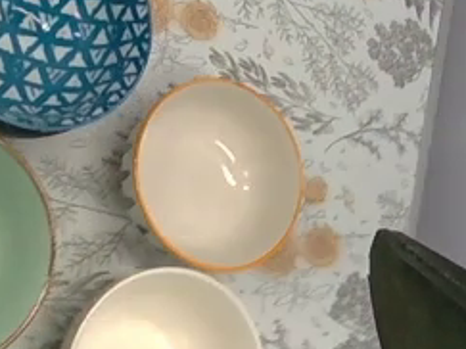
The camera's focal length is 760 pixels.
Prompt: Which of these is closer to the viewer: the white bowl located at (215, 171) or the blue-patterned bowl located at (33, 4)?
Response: the blue-patterned bowl

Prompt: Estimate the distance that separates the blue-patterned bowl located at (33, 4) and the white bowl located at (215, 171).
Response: Just about 16 cm.

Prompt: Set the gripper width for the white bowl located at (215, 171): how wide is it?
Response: Around 10 cm across.

